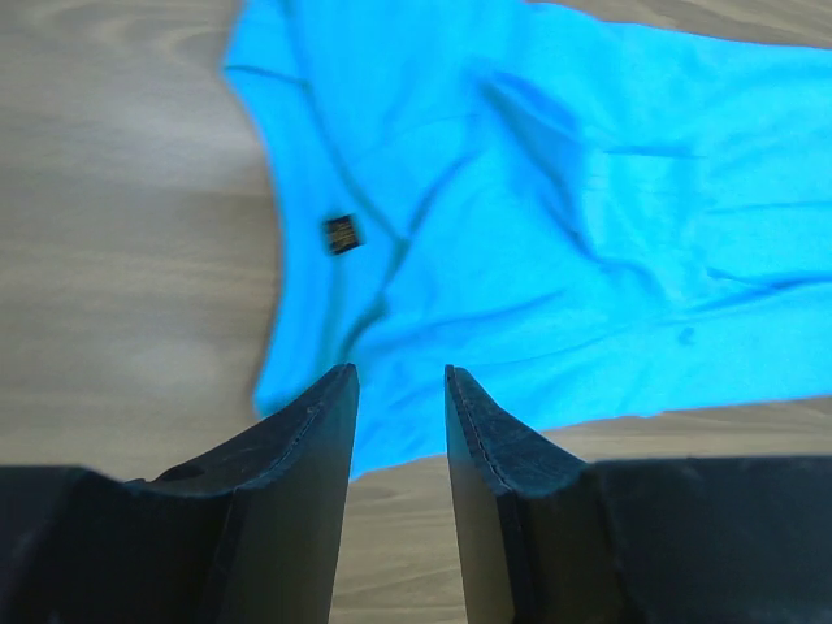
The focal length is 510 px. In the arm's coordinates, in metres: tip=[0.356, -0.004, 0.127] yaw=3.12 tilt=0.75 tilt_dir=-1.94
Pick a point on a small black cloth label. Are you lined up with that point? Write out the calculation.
Small black cloth label: pixel (342, 237)
Going straight down, the gripper lands at: (340, 312)
Offset right in the picture ≈ 0.001 m
Offset up in the picture ≈ 0.036 m
Picture right, in the arm's axes = (cos(yaw), sin(yaw)) = (cos(3.12), sin(3.12)) = (-1.000, 0.022)
Picture up, in the arm's axes = (-sin(yaw), cos(yaw)) = (-0.022, -1.000)
Move = offset right × picture right + offset up × picture up = 0.001 × (-1.000, 0.022) + 0.036 × (-0.022, -1.000) = (-0.002, -0.036) m
Target = tip + move = (0.356, -0.004) + (-0.002, -0.036) = (0.354, -0.040) m
Distance to move = √((-0.002)² + (-0.036)²) = 0.036 m
Lined up (within 0.02 m)? 0.036 ≥ 0.02, so no
